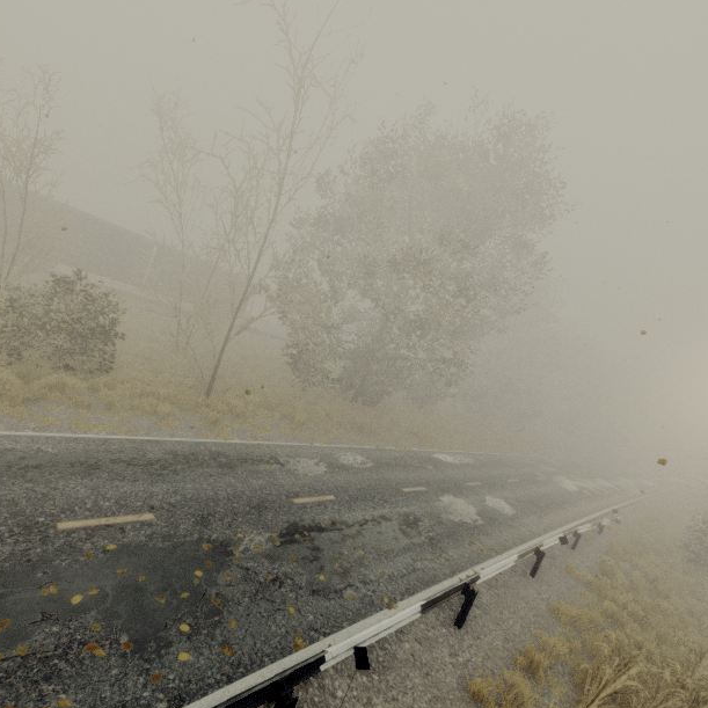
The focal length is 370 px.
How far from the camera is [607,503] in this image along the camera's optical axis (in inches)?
1008

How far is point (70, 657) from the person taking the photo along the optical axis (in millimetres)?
4534

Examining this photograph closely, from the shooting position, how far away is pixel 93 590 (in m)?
5.42

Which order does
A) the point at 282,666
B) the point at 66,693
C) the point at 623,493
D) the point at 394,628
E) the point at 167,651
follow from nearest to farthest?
the point at 66,693, the point at 167,651, the point at 282,666, the point at 394,628, the point at 623,493

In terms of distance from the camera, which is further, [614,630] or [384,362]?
[384,362]

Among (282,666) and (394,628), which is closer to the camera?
(282,666)

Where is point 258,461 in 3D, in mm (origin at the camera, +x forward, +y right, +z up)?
(11492, -2943, -3361)

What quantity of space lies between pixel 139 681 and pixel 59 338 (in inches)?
452

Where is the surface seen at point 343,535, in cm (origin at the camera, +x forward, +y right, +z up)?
(925, -26, -458)

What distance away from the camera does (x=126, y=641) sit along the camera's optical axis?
16.2 ft

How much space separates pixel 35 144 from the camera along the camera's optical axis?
1246 centimetres

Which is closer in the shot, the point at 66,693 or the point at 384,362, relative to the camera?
the point at 66,693

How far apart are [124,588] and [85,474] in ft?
10.6

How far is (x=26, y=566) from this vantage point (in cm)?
540

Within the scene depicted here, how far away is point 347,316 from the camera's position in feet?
89.9

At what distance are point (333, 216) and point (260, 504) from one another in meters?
16.8

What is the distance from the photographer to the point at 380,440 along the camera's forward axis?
779 inches

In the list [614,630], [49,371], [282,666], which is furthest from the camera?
[49,371]

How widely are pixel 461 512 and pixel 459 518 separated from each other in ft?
2.06

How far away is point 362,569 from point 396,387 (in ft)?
68.2

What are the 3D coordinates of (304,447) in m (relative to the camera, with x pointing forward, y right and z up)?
(14.19, -1.90, -3.62)
